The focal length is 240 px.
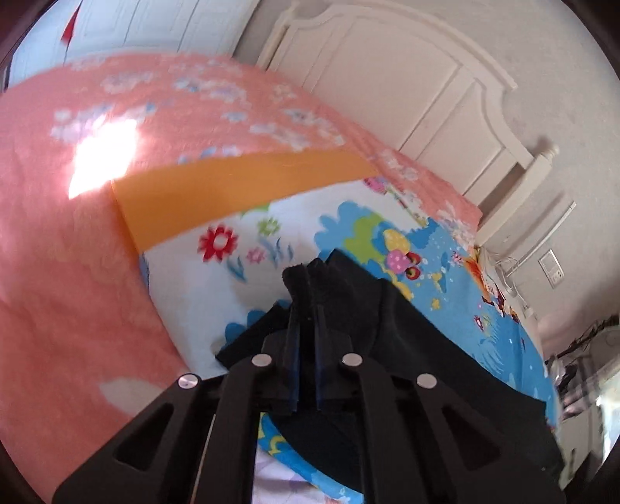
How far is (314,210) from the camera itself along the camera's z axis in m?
0.324

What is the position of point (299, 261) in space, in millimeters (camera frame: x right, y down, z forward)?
(-11, 7, 253)

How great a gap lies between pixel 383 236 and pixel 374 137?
2.038 feet

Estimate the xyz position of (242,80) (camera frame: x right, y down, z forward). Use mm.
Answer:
(-271, -703, 751)

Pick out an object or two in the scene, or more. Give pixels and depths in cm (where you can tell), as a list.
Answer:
- pants (306,279)
- white headboard (407,85): 74.7 cm
- pink floral blanket (78,233)
- orange band (233,186)

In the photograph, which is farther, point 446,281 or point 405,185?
point 405,185

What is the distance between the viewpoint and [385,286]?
24.5cm

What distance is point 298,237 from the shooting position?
27.6cm

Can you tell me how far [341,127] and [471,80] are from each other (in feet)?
1.927

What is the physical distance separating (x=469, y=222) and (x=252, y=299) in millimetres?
732

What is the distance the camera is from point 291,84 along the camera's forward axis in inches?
39.17

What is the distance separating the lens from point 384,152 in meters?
0.728

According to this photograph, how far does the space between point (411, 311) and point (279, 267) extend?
0.151m

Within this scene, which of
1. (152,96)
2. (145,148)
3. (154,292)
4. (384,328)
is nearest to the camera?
(154,292)

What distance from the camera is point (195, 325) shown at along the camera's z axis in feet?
0.540

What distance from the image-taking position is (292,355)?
84mm

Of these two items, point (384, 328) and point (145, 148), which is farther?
point (145, 148)

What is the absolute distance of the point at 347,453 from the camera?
12.5 cm
